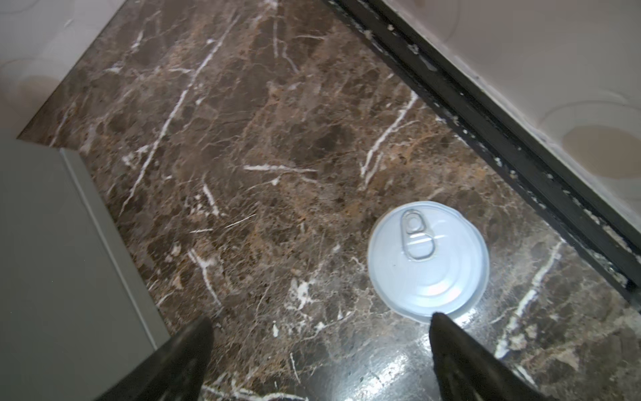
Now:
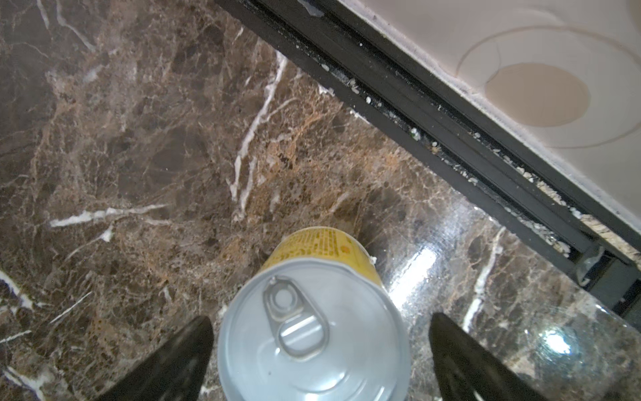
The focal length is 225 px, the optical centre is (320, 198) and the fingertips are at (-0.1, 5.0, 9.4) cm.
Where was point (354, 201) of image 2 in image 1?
[446, 195]
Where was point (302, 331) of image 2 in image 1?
[419, 245]
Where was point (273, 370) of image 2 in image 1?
[397, 264]
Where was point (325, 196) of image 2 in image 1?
[425, 187]
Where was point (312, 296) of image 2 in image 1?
[430, 225]
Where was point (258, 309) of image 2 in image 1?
[395, 226]
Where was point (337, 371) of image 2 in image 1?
[437, 273]
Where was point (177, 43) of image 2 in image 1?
[349, 76]
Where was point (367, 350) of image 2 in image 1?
[459, 264]
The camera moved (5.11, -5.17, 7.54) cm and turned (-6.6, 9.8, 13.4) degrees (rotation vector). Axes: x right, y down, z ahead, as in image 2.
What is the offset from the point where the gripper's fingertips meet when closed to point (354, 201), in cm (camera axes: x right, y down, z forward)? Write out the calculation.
In image 1: (446, 195)
Lens distortion: small
With the camera's turn undone = (446, 195) rotated by (6.6, -9.8, -13.4) degrees = (394, 147)
Disparity in y = 147 - 201 = -54 px
Pixels from centre = 147 - 198 = -51 px
Depth = (focal length * move down - pixels from centre * move ahead) / disparity = (225 * (-5.17) - (-51) * 7.54) / (-54) = (-1163.25 - (-384.54)) / (-54) = -778.71 / (-54) = 14.4 cm
Right of the camera = (x - centre x) * depth / focal length = (354 - 320) * 14.4 / 225 = 2.2 cm
Down from the camera = (y - centre y) * depth / focal length = (201 - 198) * 14.4 / 225 = 0.2 cm
Offset = (right, down, depth) - fingertips = (2.2, 0.2, 14.4) - (-0.1, 5.0, 9.4) = (2.3, -4.8, 5.0) cm
If I closed now, would that point be between the fingertips? no
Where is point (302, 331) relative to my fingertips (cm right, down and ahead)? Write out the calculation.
In image 1: (419, 245)
Lens distortion: small
With the camera's turn undone = (419, 245) rotated by (6.6, -9.8, -13.4) degrees = (380, 199)
Disparity in y = 199 - 331 = -132 px
Pixels from centre = 199 - 198 = 1 px
Depth = (focal length * move down - pixels from centre * move ahead) / disparity = (225 * (-5.17) - 1 * 7.54) / (-132) = (-1163.25 - 7.54) / (-132) = -1170.79 / (-132) = 8.9 cm
Right of the camera: about -0.7 cm
Down from the camera: about 4.9 cm
Offset = (right, down, depth) - fingertips = (-0.7, 4.9, 8.9) - (-0.1, 5.0, 9.4) = (-0.6, -0.1, -0.5) cm
If I closed now, would that point be between the fingertips? yes
